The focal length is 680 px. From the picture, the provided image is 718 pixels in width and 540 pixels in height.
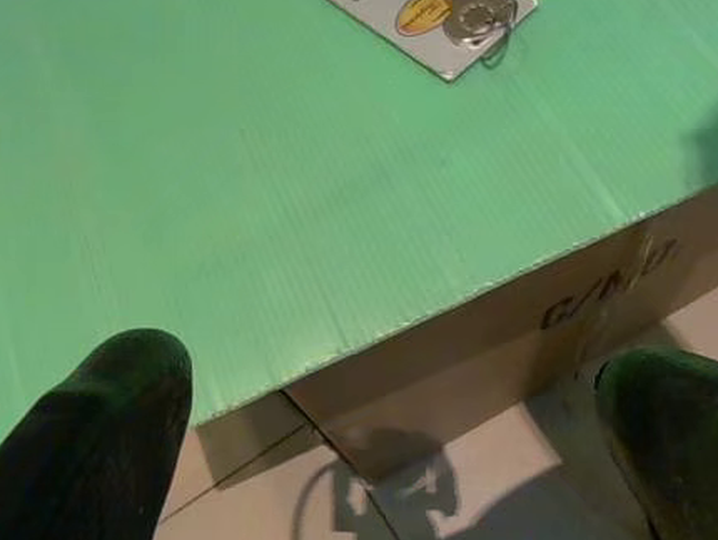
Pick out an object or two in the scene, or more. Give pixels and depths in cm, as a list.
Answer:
- cardboard box (598, 298): 49.6 cm

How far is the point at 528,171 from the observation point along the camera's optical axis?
23.8 centimetres

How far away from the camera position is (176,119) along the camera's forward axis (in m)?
0.275

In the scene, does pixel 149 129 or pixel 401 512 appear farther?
pixel 401 512

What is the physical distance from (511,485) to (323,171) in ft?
1.712

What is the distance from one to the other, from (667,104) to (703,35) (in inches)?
1.34

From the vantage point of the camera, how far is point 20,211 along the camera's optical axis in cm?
26.9

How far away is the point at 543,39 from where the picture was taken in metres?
0.262

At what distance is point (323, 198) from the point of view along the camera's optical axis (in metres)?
0.247

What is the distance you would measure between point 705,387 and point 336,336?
14.8cm

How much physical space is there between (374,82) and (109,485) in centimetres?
22.0

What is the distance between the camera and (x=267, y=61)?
28.1 centimetres

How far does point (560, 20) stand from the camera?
26.5 cm

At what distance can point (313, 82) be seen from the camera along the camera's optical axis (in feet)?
0.890

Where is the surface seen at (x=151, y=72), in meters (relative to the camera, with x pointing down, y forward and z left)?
(-0.083, 0.289, 0.088)

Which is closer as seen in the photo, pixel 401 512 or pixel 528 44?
pixel 528 44

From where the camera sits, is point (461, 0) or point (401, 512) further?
point (401, 512)

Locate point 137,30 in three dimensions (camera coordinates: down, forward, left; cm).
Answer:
(-10.5, 30.2, 9.7)
